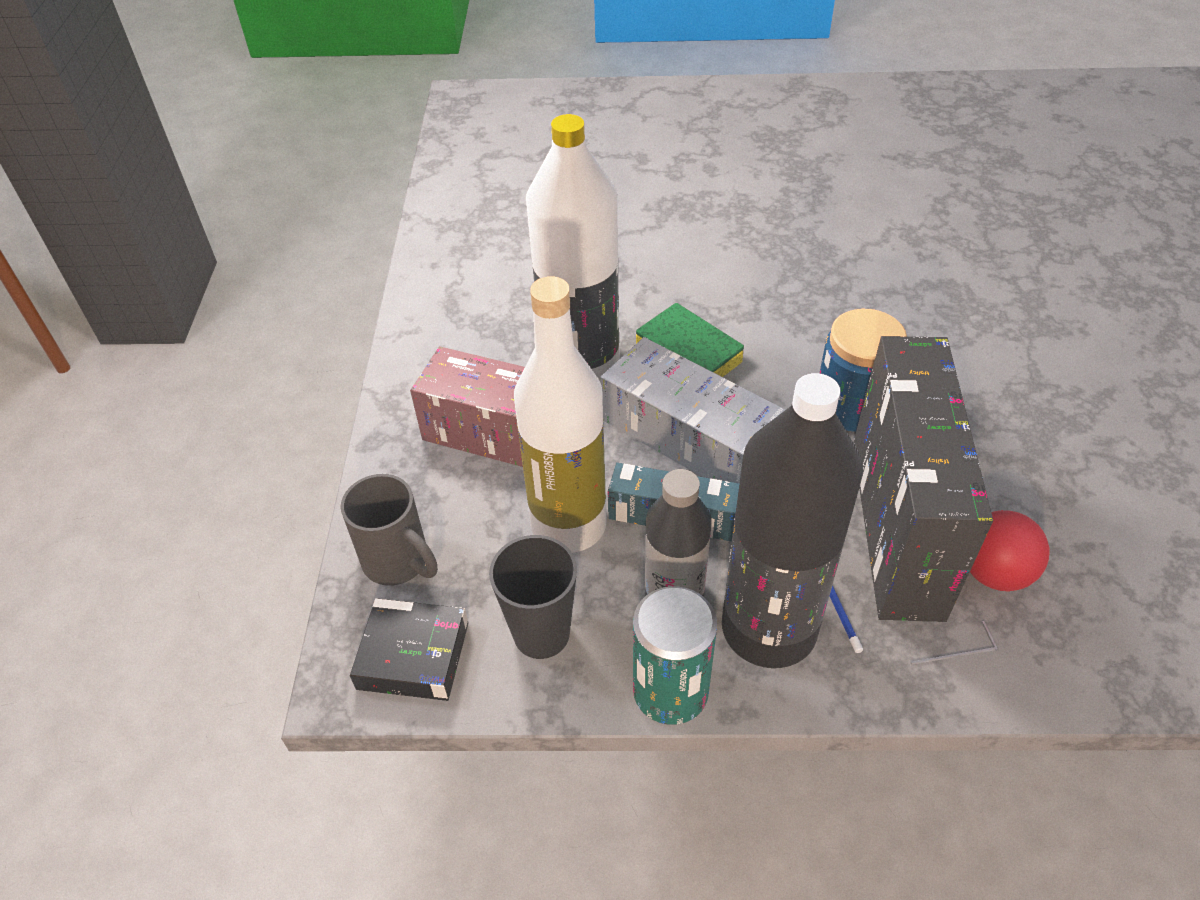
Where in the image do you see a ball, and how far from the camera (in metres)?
(1011, 553), 0.881 metres

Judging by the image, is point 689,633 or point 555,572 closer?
point 689,633

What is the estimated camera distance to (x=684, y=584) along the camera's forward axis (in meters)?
0.879

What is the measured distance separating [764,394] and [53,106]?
1.371 meters

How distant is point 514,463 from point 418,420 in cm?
11.1

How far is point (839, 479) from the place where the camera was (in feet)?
2.316

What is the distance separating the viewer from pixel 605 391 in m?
1.044

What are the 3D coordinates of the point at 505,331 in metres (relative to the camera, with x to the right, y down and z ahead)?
(-0.112, -0.140, 1.180)

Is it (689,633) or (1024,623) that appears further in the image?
(1024,623)

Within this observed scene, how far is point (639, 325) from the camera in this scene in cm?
118.1

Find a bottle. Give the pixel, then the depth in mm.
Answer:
(790, 527), 727 mm

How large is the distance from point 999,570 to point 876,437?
0.161 m

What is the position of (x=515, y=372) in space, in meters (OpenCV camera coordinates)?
(-0.087, -0.080, 1.024)

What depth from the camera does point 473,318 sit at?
1196 mm

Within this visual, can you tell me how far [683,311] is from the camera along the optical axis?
3.791ft

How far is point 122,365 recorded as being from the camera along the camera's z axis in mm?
2090

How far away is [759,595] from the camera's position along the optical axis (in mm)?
807

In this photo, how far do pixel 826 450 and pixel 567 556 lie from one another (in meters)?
0.259

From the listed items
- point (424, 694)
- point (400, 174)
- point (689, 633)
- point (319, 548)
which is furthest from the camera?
point (400, 174)
